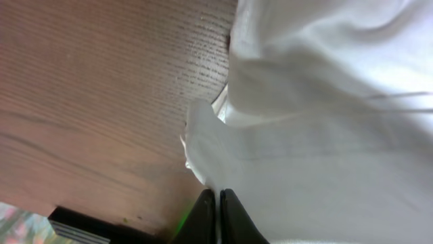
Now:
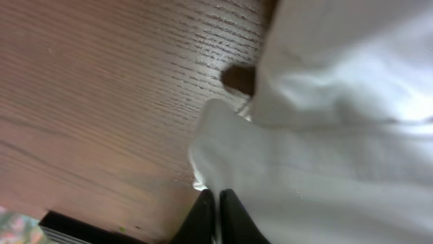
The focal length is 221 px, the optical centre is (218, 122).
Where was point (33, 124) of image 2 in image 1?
[49, 121]
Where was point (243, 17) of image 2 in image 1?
[221, 25]
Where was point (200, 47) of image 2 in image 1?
[190, 50]
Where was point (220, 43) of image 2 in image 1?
[204, 46]
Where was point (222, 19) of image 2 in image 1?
[206, 27]
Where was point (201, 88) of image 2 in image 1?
[191, 83]
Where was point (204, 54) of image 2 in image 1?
[193, 55]
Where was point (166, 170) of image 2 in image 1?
[165, 158]
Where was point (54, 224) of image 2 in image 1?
[62, 219]
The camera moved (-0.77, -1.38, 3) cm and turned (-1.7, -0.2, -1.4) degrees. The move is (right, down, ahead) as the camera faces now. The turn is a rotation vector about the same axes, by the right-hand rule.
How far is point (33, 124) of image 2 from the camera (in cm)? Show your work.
Same point in image 1: (49, 121)
Lens distortion: small
Corrected for the turn = (49, 121) rotated by (1.7, 0.2, 1.4) degrees = (50, 110)
Parallax in x = 50 − 33 = 17 px
Pixels from centre = 50 − 218 = -168 px
Depth = (focal length × move right − pixels from centre × move ahead) / parallax = (221 × (-0.77) − (-168) × 3) / 17 = (-170.17 − (-504)) / 17 = 333.83 / 17 = 19.6 cm
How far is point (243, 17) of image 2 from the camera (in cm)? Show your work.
Same point in image 1: (221, 25)
Lens distortion: small
Corrected for the turn = (221, 25) rotated by (1.7, 0.2, 1.4) degrees = (224, 17)
Parallax in x = 224 − 243 = -19 px
Pixels from centre = 224 − 218 = 6 px
Depth = (focal length × move right − pixels from centre × move ahead) / parallax = (221 × (-0.77) − 6 × 3) / (-19) = (-170.17 − 18) / (-19) = -188.17 / (-19) = 9.9 cm
